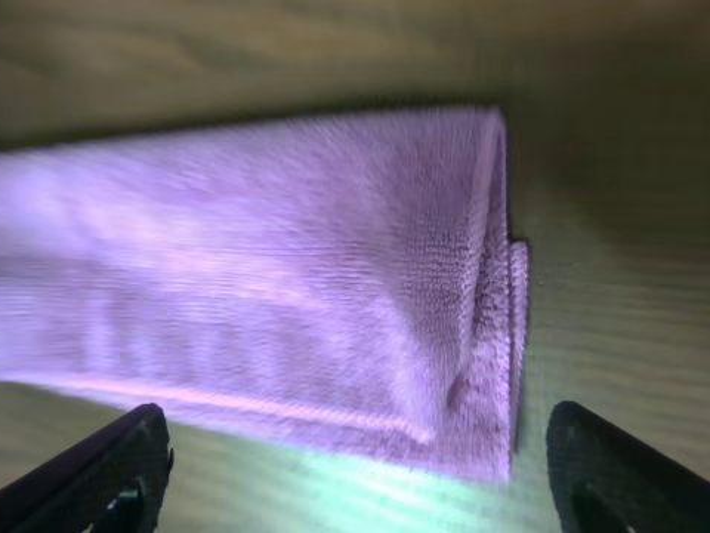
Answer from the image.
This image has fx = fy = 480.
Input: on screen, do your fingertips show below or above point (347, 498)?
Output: The fingertips appear above point (347, 498) in the image.
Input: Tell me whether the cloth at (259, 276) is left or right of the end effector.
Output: Easy: left.
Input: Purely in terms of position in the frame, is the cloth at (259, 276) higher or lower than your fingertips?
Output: In the frame, the cloth at (259, 276) appears higher than the fingertips.
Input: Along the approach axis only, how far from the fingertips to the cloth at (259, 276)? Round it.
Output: I'd say 3 inches.
